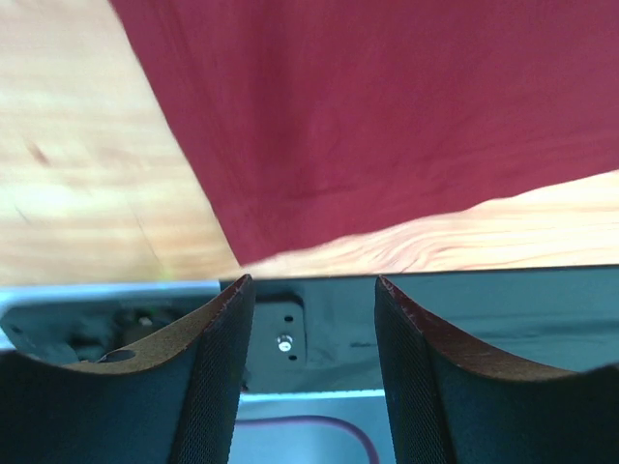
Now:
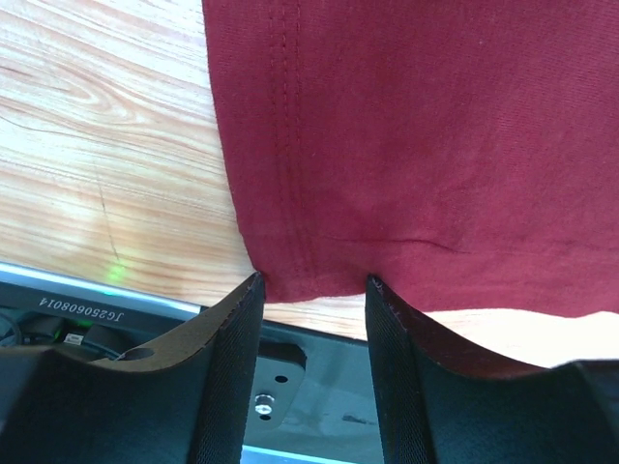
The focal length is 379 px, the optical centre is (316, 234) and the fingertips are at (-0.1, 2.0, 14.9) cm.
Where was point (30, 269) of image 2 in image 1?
[110, 284]
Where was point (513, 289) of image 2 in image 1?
[413, 203]
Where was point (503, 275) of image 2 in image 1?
[398, 195]
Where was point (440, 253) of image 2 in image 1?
[347, 193]
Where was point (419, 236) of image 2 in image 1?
[326, 186]
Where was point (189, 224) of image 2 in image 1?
[193, 224]
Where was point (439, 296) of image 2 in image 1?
[366, 223]
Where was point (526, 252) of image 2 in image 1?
[403, 174]
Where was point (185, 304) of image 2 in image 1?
[210, 281]
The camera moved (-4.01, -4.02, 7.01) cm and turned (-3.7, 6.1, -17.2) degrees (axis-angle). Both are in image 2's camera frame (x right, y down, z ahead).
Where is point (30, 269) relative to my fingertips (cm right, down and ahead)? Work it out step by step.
Same point in image 1: (110, 284)
Lens distortion: small
With the camera's turn undone = (110, 284) rotated by (3.7, -6.1, 17.2) degrees = (53, 189)
Parallax in y = 189 - 269 = -80 px
Pixels from centre = 189 - 234 = -45 px
Depth = (focal length × move down - pixels from centre × move ahead) / parallax = (379 × (-4.02) - (-45) × 7.01) / (-80) = (-1523.58 - (-315.45)) / (-80) = -1208.13 / (-80) = 15.1 cm
Right of the camera ≈ -11.6 cm
Down from the camera ≈ 1.4 cm
Offset = (right, down, depth) - fingertips = (-11.6, 1.4, 15.1) - (-0.1, 2.0, 14.9) = (-11.5, -0.6, 0.2) cm
Is that point where the fingertips would close? no
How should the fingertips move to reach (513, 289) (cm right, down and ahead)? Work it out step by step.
Same point in image 1: (413, 203)
Lens distortion: small
With the camera's turn undone = (413, 203) rotated by (3.7, -6.1, 17.2) degrees = (380, 203)
Parallax in x = 380 - 513 = -133 px
Pixels from centre = 380 - 316 = 64 px
Depth = (focal length × move right - pixels from centre × move ahead) / parallax = (379 × (-4.01) - 64 × 7.01) / (-133) = (-1519.79 - 448.64) / (-133) = -1968.43 / (-133) = 14.8 cm
Right of the camera = (x - centre x) × depth / focal length = (513 - 316) × 14.8 / 379 = 7.7 cm
Down from the camera = (y - centre y) × depth / focal length = (289 - 234) × 14.8 / 379 = 2.1 cm
Offset = (right, down, depth) - fingertips = (7.7, 2.1, 14.8) - (-0.1, 2.0, 14.9) = (7.8, 0.1, -0.1) cm
Is that point where the fingertips would close? no
